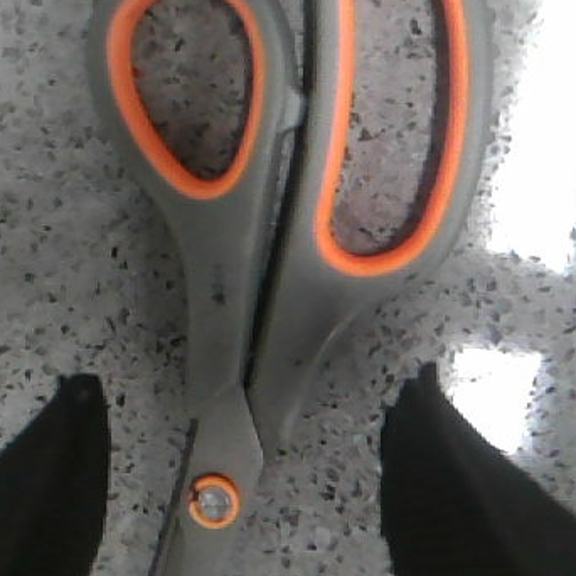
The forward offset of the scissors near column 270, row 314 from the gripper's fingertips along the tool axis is 1.9 in.
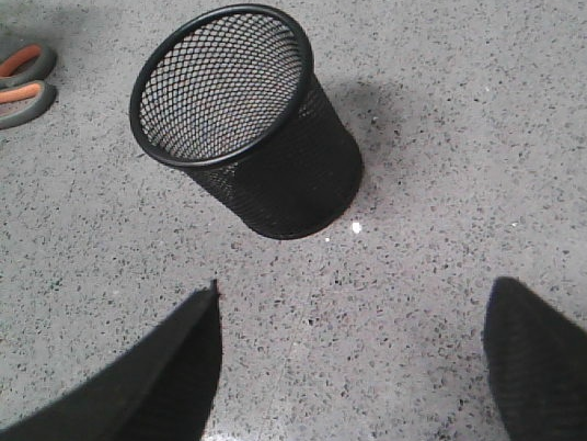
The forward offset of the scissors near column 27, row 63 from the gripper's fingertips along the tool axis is 14.0 in.
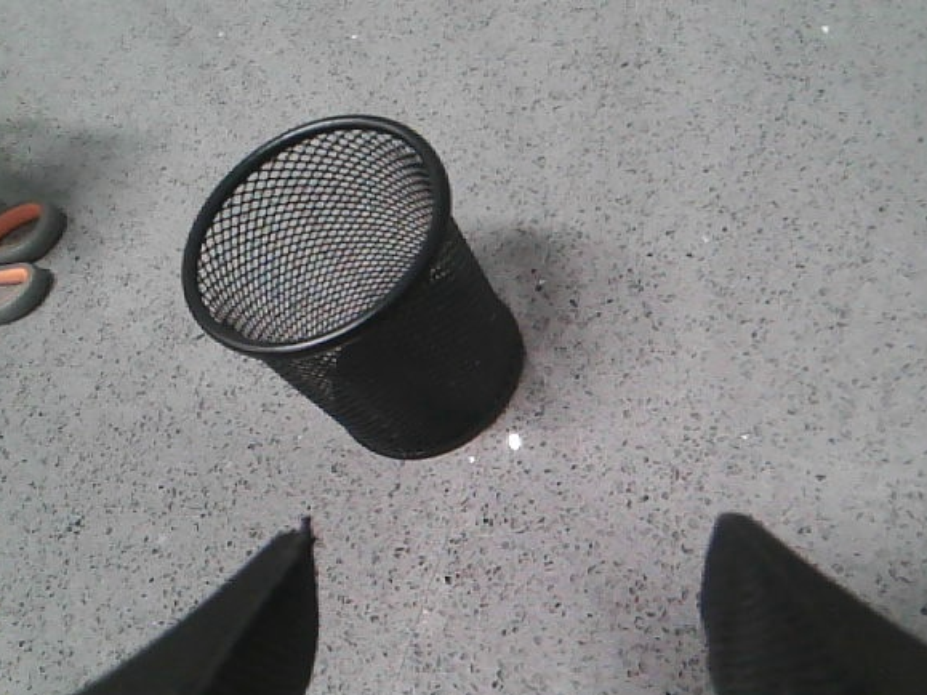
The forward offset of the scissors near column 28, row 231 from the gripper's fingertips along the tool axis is 13.2 in.
